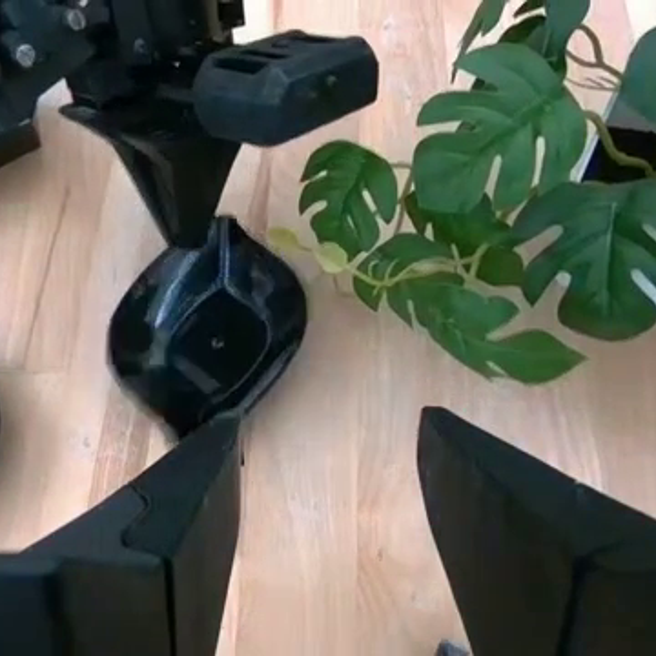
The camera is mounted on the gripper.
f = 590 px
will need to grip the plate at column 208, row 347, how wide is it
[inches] about 3.4 inches
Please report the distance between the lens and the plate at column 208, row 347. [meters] about 0.252 meters
